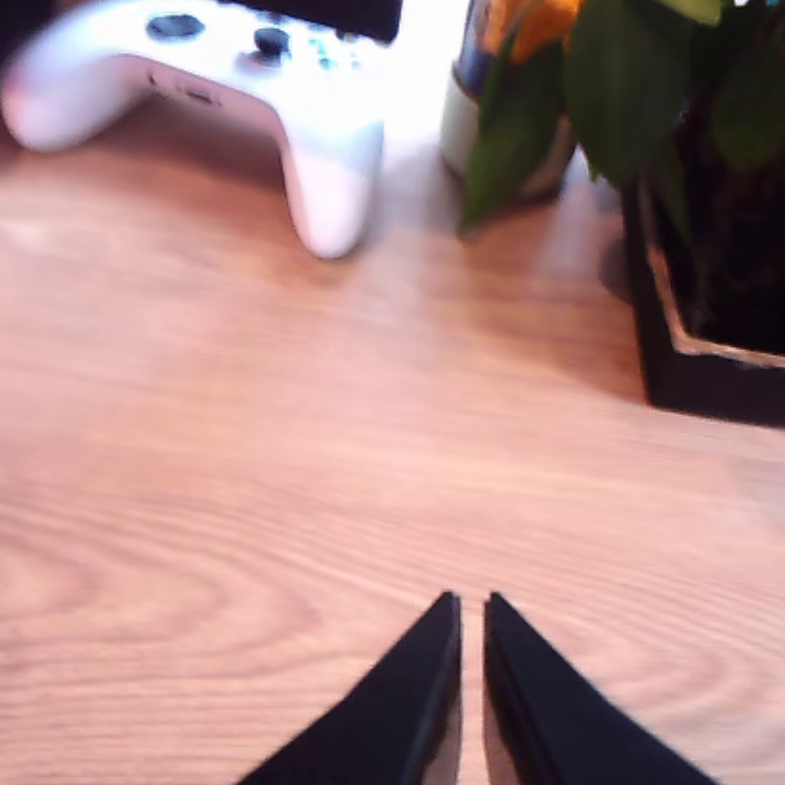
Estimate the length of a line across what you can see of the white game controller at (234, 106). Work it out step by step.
Real size: about 15.2 cm
Opposite edges: (41, 35), (383, 162)
Size in the image = sqrt((383 - 41)^2 + (162 - 35)^2) = 365 px
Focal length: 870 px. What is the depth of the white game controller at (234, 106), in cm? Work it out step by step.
Depth = focal length * real size / size in the image = 870 * 15.2 / 365 = 36.2 cm
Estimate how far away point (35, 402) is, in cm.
30.1
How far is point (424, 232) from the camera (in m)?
0.387
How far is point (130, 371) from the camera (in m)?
0.315
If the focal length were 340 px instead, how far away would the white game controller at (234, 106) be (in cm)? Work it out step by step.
Depth = focal length * real size / size in the image = 340 * 15.2 / 365 = 14.2 cm
